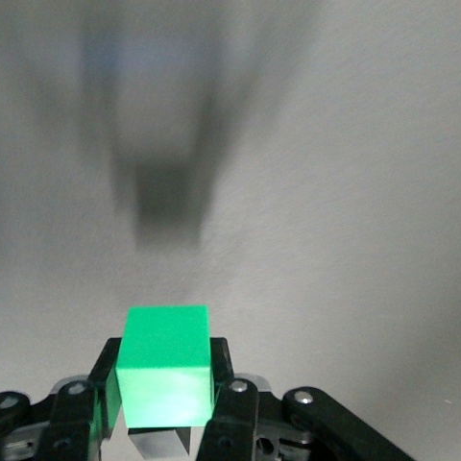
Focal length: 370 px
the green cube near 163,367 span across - 1.3 in
